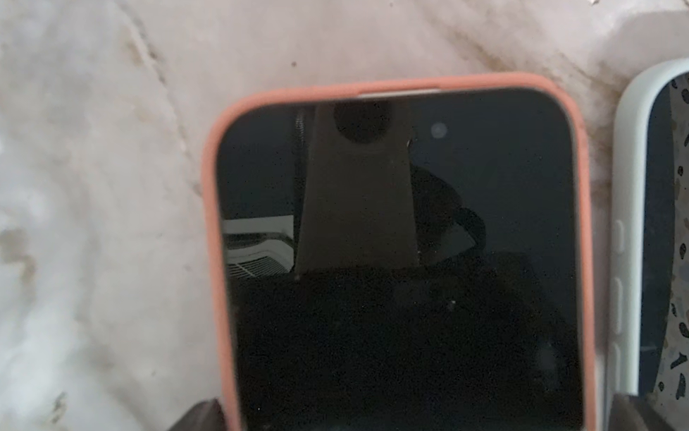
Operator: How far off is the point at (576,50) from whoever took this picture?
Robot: 96 millimetres
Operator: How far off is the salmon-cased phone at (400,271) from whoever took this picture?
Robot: 93 millimetres
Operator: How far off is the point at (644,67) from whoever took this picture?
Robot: 96 millimetres
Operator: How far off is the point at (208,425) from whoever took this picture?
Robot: 97 millimetres
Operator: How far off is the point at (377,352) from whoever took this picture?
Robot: 96 millimetres
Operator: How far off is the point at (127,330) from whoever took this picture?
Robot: 112 millimetres
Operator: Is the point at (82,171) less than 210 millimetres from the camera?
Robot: Yes
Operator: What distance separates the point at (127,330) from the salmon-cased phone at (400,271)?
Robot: 59 millimetres
